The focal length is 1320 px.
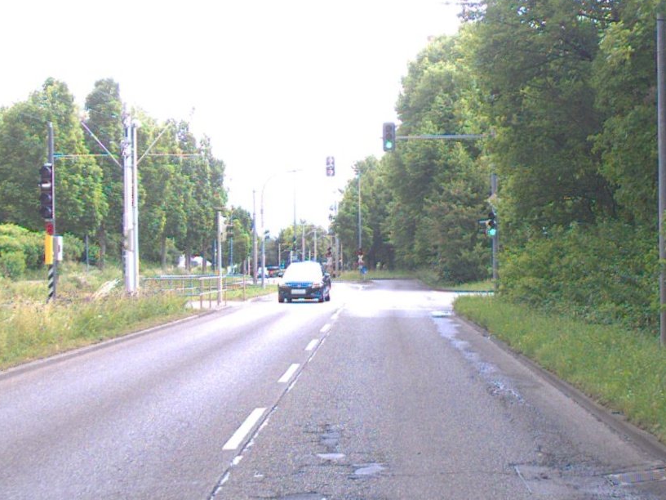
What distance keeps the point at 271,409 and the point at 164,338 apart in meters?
12.6

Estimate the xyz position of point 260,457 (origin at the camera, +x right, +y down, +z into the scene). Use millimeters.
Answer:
(-576, 1582, 10567)

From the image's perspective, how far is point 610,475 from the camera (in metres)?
9.82

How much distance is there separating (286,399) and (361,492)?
5946 millimetres

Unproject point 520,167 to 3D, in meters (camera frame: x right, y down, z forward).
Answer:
(5.10, -2.14, 35.59)

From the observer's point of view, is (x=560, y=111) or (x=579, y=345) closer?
(x=579, y=345)

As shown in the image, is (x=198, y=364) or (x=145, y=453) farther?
(x=198, y=364)

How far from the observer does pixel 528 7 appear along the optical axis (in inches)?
959

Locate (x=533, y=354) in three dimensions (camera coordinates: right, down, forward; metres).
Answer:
(3.07, 1.51, 19.99)

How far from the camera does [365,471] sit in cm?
981

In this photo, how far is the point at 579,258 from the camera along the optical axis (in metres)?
28.1

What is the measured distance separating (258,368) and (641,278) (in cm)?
675

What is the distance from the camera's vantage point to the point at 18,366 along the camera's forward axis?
1816 centimetres

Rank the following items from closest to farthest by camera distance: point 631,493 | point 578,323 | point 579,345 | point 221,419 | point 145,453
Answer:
point 631,493, point 145,453, point 221,419, point 579,345, point 578,323

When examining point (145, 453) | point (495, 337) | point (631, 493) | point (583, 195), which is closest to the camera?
point (631, 493)

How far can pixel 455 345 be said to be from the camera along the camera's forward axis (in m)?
24.8

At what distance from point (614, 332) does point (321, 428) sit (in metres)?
9.27

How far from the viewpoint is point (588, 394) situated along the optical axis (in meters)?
14.5

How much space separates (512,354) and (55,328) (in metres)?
7.59

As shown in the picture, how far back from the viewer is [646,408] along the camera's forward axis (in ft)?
39.0

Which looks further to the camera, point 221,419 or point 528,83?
point 528,83

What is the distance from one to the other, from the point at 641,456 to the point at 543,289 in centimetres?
2058

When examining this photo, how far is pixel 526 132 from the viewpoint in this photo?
1211 inches
